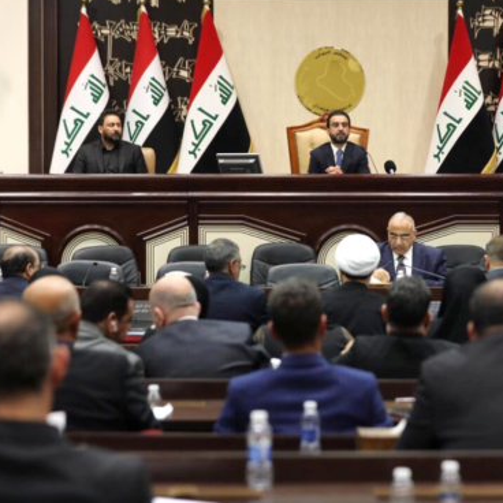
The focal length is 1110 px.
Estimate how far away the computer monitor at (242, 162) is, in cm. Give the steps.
Endpoints: (217, 163), (260, 163)
True span ≈ 33.6 cm
Span in the image = 260 − 217 = 43 px
Distance = focal length × true span ÷ span in the image = 1110 × 33.6 ÷ 43 = 867.3 cm
